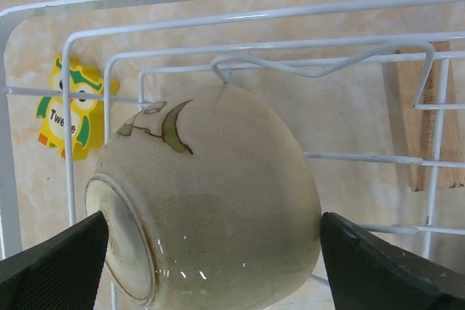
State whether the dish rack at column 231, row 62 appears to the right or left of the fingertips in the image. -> Right
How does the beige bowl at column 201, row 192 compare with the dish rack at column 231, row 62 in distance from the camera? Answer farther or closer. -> Closer
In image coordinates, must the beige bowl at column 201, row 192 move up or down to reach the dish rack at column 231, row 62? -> Up
